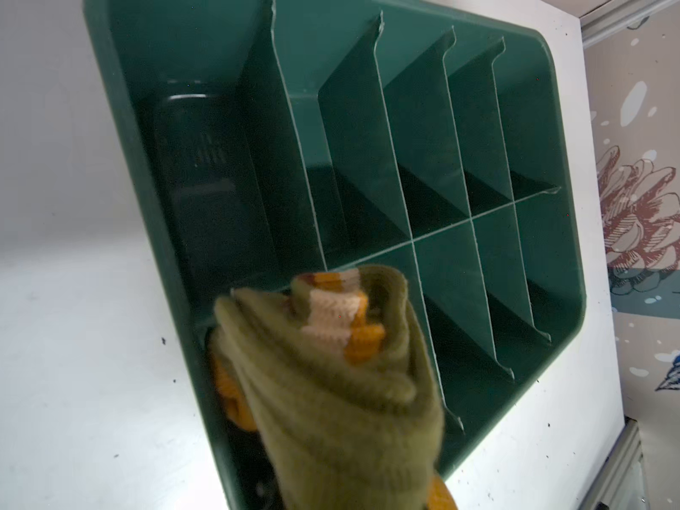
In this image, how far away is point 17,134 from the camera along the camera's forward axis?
0.432 feet

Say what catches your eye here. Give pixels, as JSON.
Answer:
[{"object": "socks", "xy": [334, 366]}]

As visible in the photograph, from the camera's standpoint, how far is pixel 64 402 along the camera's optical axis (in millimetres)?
140

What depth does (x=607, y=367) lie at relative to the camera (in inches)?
20.14

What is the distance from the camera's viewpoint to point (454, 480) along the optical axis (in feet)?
0.946

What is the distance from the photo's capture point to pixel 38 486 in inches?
5.31

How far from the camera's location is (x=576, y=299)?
0.252m

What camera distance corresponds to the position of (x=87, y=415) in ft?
0.472

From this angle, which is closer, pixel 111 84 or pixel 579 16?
pixel 111 84

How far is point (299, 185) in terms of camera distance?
142mm

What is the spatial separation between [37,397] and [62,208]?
0.083 m

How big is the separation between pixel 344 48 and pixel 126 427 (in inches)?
8.90

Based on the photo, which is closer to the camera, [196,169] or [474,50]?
[196,169]

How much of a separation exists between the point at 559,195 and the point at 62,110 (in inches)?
13.52

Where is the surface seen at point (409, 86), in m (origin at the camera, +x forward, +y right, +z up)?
(0.205, 0.051, 0.114)

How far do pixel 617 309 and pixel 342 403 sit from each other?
2.480ft

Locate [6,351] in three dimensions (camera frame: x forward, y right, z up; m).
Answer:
(0.130, -0.149, -0.040)

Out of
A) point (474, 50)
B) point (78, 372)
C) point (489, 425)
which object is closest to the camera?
point (78, 372)
